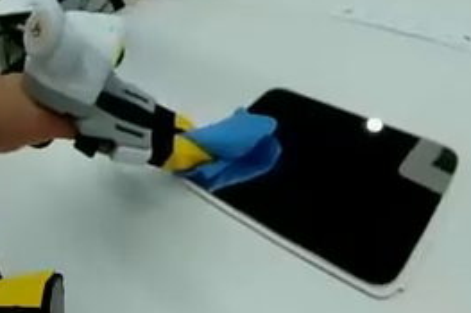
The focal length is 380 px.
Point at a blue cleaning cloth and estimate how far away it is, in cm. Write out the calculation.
Pixel: (242, 143)
Edges: (218, 122), (242, 181)
Size in the image = √((242 - 218)² + (181 - 122)²) = 64 px
Physical size ≈ 6.0 cm
Depth = focal length · physical size / size in the image = 380 · 6.0 / 64 = 35.6 cm
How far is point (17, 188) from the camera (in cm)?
38.2
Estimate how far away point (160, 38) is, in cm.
62.8
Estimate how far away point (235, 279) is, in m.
0.264
